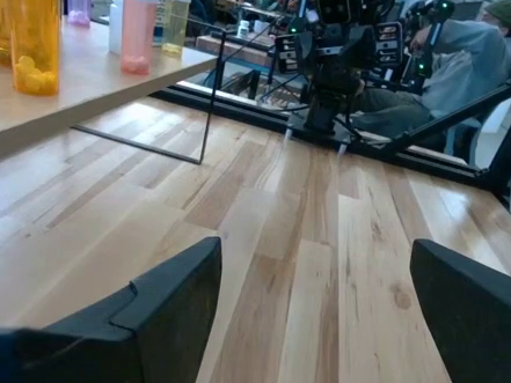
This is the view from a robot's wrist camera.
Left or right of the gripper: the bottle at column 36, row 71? left
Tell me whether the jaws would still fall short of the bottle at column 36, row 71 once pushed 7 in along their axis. No
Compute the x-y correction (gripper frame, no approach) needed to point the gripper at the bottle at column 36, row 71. Left by 6.1 in and up by 1.9 in
